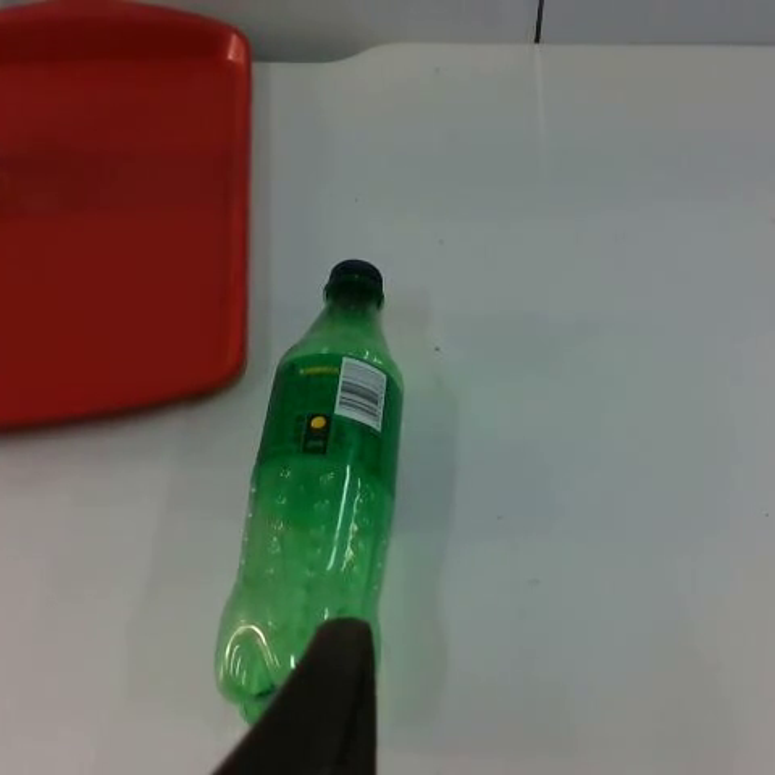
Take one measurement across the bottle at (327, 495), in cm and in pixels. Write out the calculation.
Physical size ~ 6.0 cm
Edges: (253, 479), (392, 510)
Apparent size = sqrt((392 - 253)**2 + (510 - 479)**2) = 142 px
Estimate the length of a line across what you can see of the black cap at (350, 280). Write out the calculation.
Physical size ~ 2.7 cm
Edges: (330, 277), (381, 285)
Apparent size = sqrt((381 - 330)**2 + (285 - 277)**2) = 52 px
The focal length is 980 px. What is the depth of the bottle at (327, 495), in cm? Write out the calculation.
Distance from the camera = focal length * physical size / apparent size = 980 * 6.0 / 142 = 41.4 cm
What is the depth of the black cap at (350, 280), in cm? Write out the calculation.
Distance from the camera = focal length * physical size / apparent size = 980 * 2.7 / 52 = 50.9 cm
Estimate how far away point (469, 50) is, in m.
0.719
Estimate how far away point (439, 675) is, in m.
0.412
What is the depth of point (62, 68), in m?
0.695
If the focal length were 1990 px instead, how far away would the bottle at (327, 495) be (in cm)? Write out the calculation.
Distance from the camera = focal length * physical size / apparent size = 1990 * 6.0 / 142 = 84.1 cm
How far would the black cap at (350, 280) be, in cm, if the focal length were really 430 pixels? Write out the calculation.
Distance from the camera = focal length * physical size / apparent size = 430 * 2.7 / 52 = 22.3 cm
